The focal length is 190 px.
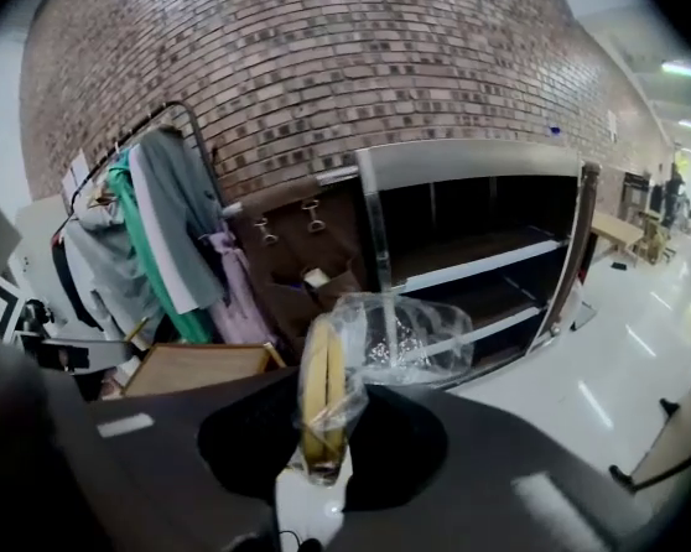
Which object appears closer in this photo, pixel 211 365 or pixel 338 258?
pixel 338 258

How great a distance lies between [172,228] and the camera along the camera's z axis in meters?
0.351

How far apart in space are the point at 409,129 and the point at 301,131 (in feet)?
1.531

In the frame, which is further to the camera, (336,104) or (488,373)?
(488,373)

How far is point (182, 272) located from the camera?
41.4 centimetres

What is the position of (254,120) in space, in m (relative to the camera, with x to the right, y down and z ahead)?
(-0.371, -0.653, 0.592)

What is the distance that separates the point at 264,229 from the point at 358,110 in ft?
2.274

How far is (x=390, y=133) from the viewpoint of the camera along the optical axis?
68.5 centimetres

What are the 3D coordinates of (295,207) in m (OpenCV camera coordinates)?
(-0.095, -0.132, 0.337)

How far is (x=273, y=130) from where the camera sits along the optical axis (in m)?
0.626

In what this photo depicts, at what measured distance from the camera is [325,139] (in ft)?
2.210

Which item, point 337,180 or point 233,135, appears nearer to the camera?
point 337,180

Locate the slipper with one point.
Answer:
[322,388]

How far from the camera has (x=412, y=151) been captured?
11.46 inches

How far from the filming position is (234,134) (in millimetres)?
604

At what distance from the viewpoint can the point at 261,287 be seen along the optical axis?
1.490 ft

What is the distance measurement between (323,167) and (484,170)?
619 millimetres

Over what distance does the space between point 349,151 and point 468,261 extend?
631 mm
